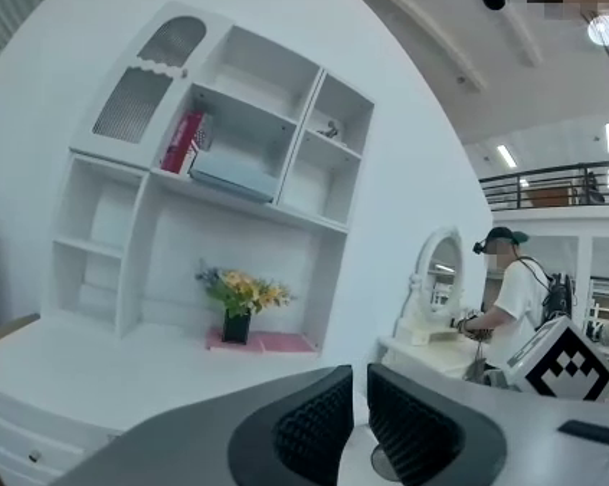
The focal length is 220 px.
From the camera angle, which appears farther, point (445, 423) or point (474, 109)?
point (474, 109)

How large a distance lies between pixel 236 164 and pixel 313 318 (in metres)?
0.669

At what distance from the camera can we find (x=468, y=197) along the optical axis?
1.612 meters

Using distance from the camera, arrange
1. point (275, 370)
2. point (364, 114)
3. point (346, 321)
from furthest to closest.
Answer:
point (346, 321) > point (364, 114) > point (275, 370)

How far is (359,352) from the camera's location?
3.762 ft

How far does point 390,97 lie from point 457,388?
5.405 feet

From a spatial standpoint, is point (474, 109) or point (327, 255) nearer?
point (327, 255)

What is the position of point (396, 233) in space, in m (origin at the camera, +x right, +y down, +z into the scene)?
(0.555, -0.064, 1.240)

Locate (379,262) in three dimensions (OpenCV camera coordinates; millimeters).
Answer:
(427, 110, 1190)

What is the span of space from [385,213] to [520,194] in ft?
13.785

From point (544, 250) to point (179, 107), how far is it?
543.5cm

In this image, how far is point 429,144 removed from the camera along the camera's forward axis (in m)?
1.385

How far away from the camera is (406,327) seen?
1173mm

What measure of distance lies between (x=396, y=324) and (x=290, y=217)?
3.239 feet

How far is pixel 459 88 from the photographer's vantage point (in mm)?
3603

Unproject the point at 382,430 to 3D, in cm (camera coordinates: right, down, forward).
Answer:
(3.3, 9.1, 7.8)

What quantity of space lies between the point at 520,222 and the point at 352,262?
161.79 inches

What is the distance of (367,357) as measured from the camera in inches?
46.24

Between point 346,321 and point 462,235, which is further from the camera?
point 462,235

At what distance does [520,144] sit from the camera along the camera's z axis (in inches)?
128.81

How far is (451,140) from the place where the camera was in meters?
1.516

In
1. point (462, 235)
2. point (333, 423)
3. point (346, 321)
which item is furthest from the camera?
point (462, 235)

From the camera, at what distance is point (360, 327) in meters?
1.147
